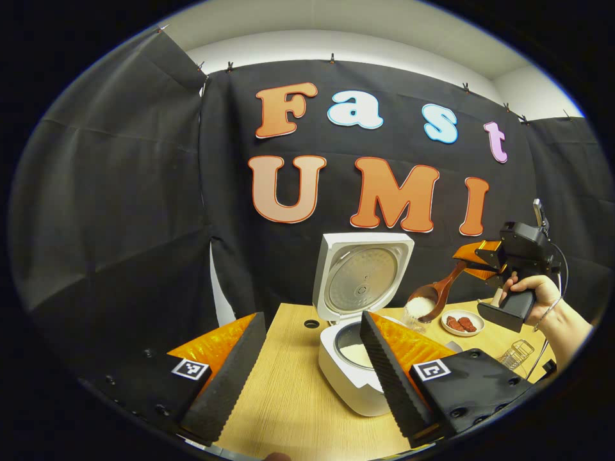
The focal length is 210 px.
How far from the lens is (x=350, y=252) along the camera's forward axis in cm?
40.9

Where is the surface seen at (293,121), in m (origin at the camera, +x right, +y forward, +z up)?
(-0.063, 0.756, 0.523)

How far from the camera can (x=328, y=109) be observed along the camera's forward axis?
2.369ft

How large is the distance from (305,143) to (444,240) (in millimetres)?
764

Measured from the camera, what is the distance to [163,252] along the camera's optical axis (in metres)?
0.57

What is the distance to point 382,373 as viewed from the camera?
0.08 m

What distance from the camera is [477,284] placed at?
767 mm

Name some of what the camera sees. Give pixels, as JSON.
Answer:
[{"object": "wooden spoon", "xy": [437, 296]}, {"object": "open rice cooker", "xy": [354, 358]}]

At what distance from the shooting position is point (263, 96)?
0.75 metres

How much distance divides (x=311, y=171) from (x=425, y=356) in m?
0.79

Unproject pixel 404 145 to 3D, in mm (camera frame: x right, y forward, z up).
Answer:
(398, 708, 401)

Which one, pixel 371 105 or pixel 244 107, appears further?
pixel 244 107

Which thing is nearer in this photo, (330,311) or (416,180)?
(330,311)

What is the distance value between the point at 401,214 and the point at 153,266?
3.061 ft

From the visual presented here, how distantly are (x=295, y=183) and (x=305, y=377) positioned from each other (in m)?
0.77

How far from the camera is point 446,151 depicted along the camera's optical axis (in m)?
0.68

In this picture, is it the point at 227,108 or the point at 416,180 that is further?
the point at 227,108

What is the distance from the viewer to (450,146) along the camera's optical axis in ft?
2.20
